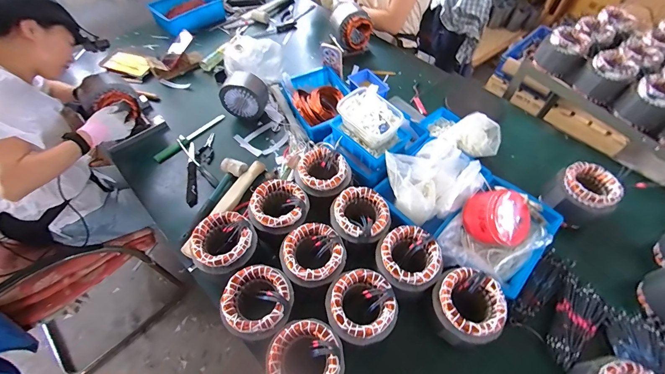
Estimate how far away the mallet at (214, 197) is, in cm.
89.2
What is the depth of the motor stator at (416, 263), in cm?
70.8
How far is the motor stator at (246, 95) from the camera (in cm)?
107.7
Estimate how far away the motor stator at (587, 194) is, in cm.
83.4
